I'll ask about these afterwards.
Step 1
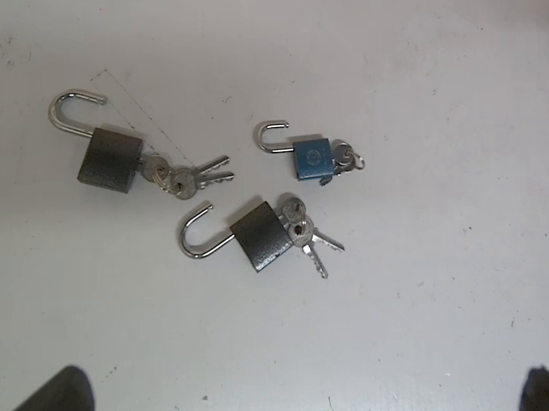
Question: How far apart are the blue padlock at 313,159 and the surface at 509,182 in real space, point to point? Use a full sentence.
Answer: Measured point to point, the blue padlock at 313,159 and the surface at 509,182 are 15.3 centimetres apart.

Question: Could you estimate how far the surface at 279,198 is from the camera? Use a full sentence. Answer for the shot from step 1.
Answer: In camera coordinates, the surface at 279,198 has a depth of 28.7 centimetres.

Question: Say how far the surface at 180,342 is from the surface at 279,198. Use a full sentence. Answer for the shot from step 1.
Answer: The distance of the surface at 180,342 from the surface at 279,198 is about 10.1 centimetres.

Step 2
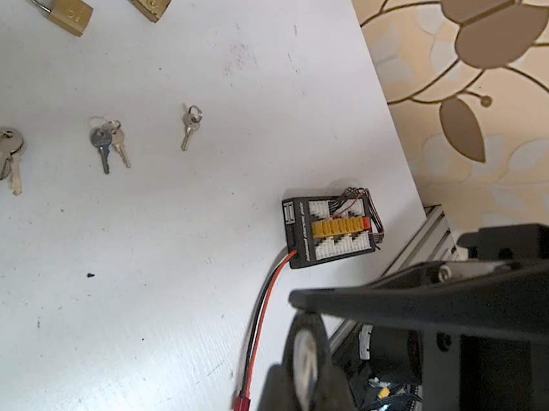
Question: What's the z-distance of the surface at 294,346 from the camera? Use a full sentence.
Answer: The scene depth at the surface at 294,346 is 10.0 centimetres.

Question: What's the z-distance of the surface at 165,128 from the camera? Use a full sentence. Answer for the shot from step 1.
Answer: In camera coordinates, the surface at 165,128 has a depth of 28.2 centimetres.

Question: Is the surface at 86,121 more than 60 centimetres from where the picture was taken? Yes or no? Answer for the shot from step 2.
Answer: no

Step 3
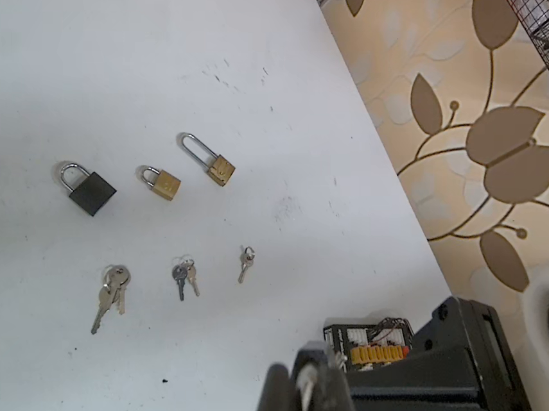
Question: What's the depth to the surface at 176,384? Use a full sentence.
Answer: The distance from the camera to the surface at 176,384 is 41.9 centimetres.

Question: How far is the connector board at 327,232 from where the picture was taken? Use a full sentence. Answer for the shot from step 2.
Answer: Seen from the camera, the connector board at 327,232 lies at a depth of 46.6 centimetres.

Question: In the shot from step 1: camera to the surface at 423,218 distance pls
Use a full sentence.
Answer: The distance from the camera to the surface at 423,218 is 29.8 centimetres.

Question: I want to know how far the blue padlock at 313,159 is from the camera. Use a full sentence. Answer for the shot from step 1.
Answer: The camera is separated from the blue padlock at 313,159 by 28.1 centimetres.

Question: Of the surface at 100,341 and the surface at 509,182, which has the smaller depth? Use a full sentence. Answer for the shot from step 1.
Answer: The nearer to the camera, of the surface at 100,341 and the surface at 509,182, is the surface at 100,341.

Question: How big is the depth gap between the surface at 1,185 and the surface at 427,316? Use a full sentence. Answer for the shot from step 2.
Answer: The front-to-back separation from the surface at 427,316 back to the surface at 1,185 is 16.7 centimetres.

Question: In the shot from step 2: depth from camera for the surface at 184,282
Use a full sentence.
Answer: By my estimate, the surface at 184,282 is 36.1 centimetres from the camera.

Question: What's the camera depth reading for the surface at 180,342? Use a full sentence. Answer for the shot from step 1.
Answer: In camera coordinates, the surface at 180,342 has a depth of 27.1 centimetres.

